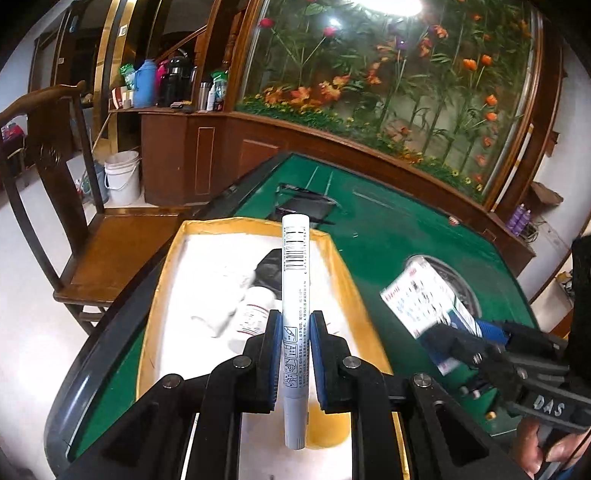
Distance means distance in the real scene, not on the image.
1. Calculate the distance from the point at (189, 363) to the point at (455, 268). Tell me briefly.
Around 19.8 in.
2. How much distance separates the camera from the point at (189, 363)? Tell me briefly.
Depth: 6.3 in.
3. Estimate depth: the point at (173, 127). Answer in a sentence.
I'd say 44.9 in.
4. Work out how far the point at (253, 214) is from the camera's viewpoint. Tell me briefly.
About 14.5 in from the camera.
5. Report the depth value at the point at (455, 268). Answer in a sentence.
That's 16.2 in.
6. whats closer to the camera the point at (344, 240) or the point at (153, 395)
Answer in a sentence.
The point at (153, 395) is closer.
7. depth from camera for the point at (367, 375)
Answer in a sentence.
I'd say 2.6 in.
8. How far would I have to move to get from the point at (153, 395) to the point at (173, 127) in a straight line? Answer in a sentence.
I'd say 58.5 in.
